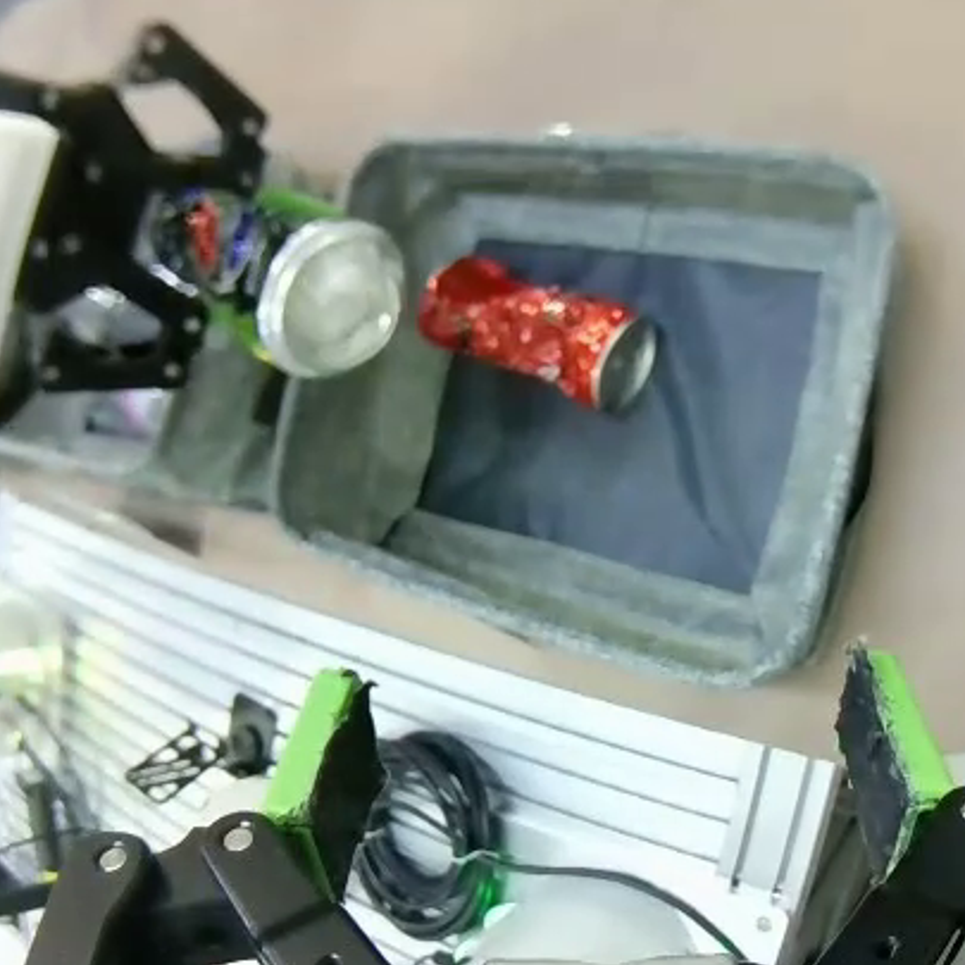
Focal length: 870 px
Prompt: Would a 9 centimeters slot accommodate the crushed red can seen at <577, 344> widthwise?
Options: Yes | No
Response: Yes

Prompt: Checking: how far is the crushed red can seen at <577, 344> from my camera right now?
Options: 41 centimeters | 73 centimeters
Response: 41 centimeters

